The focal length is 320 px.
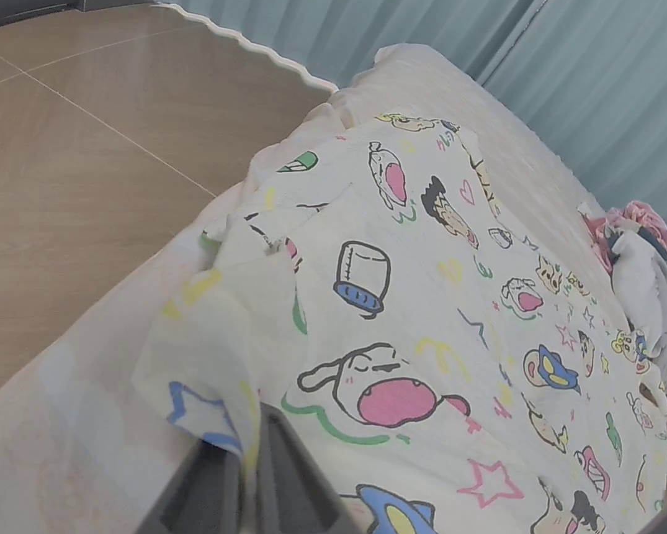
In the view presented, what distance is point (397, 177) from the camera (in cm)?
22.5

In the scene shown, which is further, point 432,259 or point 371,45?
point 371,45

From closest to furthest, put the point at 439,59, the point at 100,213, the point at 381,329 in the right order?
the point at 381,329 → the point at 100,213 → the point at 439,59

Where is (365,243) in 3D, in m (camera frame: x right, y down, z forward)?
(0.015, -0.011, 0.150)

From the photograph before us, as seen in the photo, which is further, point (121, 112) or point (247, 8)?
point (247, 8)

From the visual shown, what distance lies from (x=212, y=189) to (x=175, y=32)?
1.044m

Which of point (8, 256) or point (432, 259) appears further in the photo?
point (8, 256)

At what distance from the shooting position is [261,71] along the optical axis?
1.241 m

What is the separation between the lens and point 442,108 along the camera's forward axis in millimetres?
479

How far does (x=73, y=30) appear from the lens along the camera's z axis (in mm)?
782

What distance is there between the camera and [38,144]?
1.645 feet

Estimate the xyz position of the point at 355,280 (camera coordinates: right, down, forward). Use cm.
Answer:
(0.9, 0.6, 13.4)

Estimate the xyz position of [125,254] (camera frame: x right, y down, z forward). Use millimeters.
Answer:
(-383, -19, 515)

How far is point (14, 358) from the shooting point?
0.322 meters

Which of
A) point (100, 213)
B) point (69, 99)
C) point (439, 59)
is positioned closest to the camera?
point (100, 213)

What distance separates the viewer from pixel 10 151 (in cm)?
45.0

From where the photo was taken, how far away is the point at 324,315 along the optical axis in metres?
0.118

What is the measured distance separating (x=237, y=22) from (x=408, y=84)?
54.63 inches

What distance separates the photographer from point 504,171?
0.442 m

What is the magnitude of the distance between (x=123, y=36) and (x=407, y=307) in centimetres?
147.3

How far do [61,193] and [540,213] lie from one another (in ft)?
2.768

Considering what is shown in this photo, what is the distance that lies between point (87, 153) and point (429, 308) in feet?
2.567

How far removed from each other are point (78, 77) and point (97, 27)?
499 millimetres
